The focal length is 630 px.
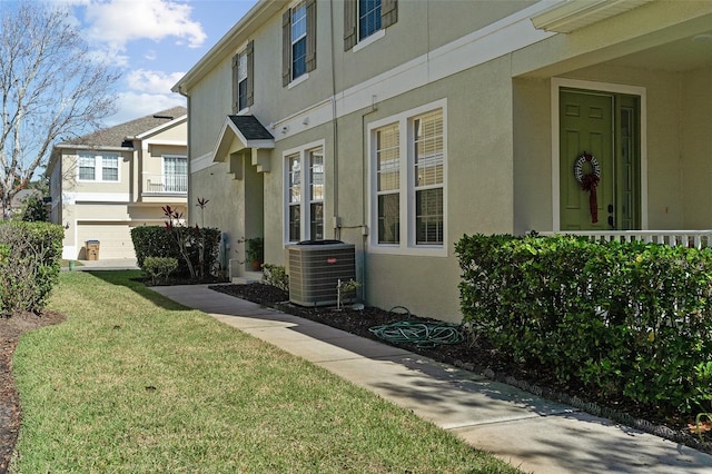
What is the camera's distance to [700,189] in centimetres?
801

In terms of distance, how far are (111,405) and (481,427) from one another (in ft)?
9.18

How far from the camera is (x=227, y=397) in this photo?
5.09m

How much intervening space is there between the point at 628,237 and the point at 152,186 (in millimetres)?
30492

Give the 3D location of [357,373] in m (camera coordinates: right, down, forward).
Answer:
(0.02, 1.32, 6.12)

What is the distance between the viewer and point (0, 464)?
3.80 metres

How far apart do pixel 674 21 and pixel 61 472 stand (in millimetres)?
5734

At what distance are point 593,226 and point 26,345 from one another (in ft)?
22.3

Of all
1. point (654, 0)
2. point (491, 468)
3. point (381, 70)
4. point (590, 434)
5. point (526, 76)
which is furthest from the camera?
point (381, 70)

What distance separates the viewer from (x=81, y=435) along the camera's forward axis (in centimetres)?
416

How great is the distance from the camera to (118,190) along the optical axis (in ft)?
112

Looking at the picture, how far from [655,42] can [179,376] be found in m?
5.45

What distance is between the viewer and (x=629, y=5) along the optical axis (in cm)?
563

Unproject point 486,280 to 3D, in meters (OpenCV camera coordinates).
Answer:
(1.33, 0.45, 6.39)

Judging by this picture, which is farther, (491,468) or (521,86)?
(521,86)

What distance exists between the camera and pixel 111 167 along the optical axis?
33938 millimetres

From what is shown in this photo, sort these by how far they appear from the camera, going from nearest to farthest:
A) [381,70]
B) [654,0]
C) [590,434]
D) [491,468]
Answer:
[491,468] → [590,434] → [654,0] → [381,70]

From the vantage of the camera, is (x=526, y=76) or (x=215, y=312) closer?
(x=526, y=76)

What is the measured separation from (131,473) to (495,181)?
5.29m

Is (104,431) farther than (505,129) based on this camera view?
No

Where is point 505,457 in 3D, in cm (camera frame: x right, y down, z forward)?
(93, 137, 389)

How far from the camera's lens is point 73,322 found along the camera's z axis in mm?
8867

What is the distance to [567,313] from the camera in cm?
528
